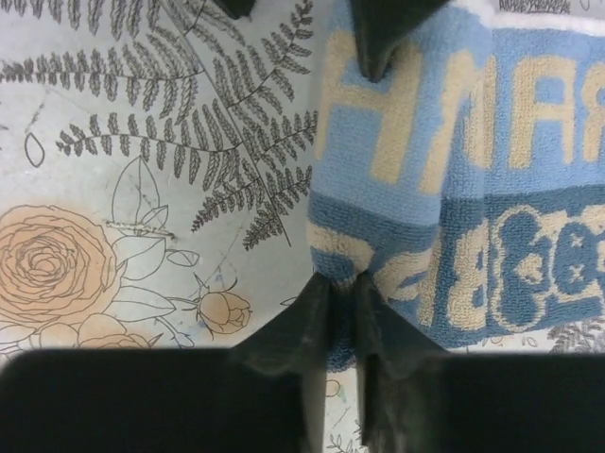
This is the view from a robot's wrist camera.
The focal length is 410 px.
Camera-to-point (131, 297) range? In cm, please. 14.3
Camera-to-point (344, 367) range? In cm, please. 14.3
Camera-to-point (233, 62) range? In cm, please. 13.6
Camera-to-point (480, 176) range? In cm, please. 15.4
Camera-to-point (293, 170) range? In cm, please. 14.9
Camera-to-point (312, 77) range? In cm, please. 14.4
